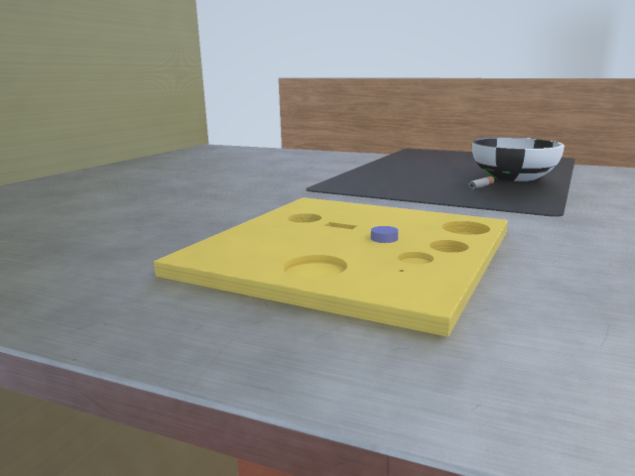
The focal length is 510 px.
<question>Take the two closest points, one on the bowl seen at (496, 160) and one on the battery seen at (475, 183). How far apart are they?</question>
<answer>1.8 cm</answer>
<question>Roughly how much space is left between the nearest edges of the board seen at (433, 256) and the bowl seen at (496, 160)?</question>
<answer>20.9 cm</answer>
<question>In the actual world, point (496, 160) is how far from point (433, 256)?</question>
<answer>33.5 cm</answer>
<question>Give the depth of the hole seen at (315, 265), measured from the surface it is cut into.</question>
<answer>0.7 cm</answer>
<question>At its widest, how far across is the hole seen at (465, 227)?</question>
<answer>4.2 cm</answer>
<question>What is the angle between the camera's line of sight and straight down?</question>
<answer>72 deg</answer>
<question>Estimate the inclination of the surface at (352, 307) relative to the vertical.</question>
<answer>0 deg</answer>
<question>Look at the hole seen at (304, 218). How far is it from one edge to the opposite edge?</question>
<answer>3.2 cm</answer>
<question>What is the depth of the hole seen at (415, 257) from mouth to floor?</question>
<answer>0.5 cm</answer>
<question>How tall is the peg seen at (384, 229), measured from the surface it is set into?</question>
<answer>0.8 cm</answer>
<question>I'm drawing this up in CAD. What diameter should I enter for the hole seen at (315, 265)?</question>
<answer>4.6 cm</answer>
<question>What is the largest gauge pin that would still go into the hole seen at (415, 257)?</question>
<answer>2.7 cm</answer>
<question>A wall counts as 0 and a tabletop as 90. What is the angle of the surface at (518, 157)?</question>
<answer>9 deg</answer>
